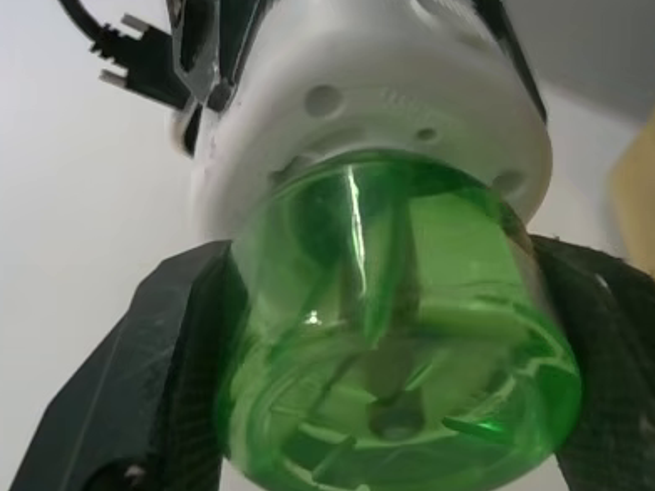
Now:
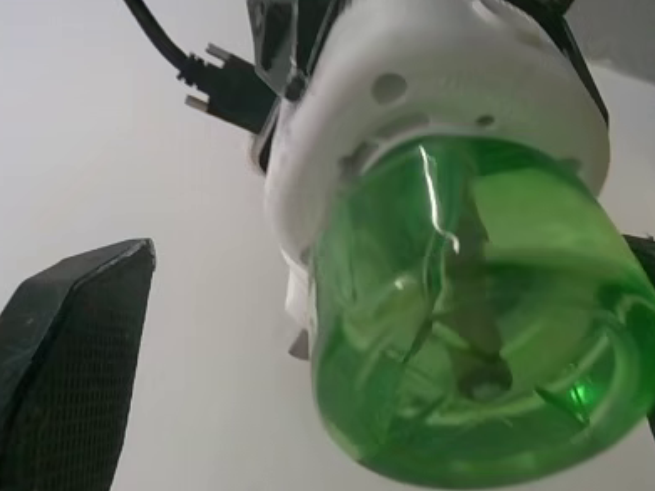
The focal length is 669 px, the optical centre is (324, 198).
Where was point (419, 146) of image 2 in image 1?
moved
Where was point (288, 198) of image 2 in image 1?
moved
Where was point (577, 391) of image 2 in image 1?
moved
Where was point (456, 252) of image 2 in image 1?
moved
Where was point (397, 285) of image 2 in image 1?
moved
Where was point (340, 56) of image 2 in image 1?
moved
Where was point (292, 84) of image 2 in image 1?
moved
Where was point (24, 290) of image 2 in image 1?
on the gripper
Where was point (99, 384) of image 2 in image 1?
on the gripper
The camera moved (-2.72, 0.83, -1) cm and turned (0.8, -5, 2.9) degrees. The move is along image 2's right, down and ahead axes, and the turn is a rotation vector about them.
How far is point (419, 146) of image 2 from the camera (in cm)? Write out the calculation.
In image 1: it moved, so can't triangulate
Estimated depth ~ 10.3 cm
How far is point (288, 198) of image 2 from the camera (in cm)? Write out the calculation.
In image 1: it moved, so can't triangulate
Estimated depth ~ 11.7 cm
